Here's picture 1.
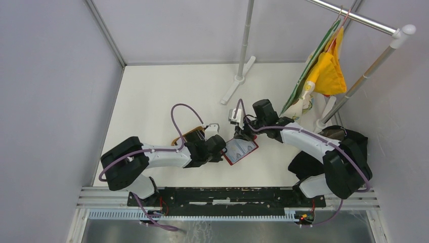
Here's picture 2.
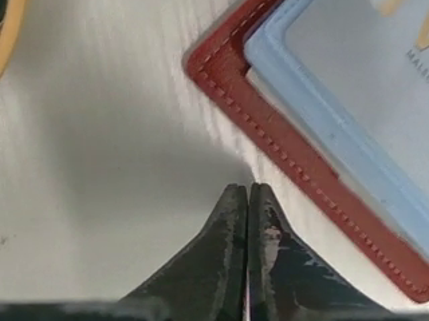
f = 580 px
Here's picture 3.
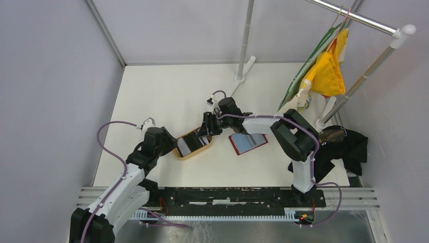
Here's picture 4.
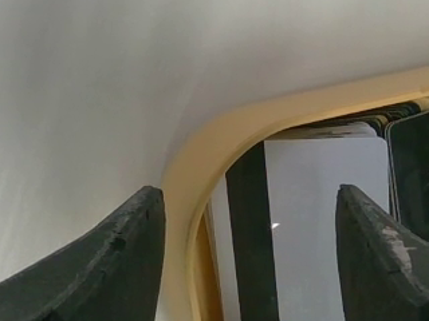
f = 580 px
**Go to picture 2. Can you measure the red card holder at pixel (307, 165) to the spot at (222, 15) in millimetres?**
45

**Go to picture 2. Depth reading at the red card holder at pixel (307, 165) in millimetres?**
151

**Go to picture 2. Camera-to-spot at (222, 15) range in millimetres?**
138

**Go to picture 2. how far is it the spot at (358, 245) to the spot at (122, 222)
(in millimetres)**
66

